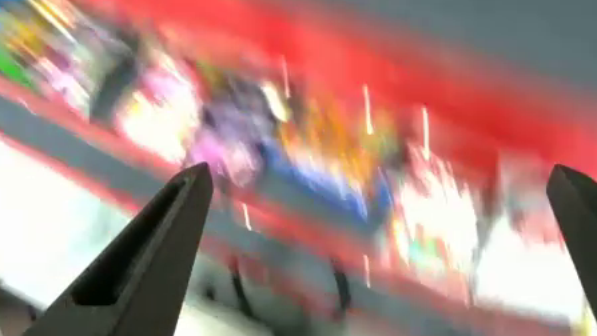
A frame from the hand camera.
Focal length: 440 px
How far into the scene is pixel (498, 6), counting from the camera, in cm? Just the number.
19.0
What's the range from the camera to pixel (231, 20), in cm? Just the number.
23.5
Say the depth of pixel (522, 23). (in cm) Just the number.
18.5
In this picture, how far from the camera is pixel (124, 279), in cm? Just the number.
8.9
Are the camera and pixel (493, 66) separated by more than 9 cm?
Yes
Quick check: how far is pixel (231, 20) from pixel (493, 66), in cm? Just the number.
13.1
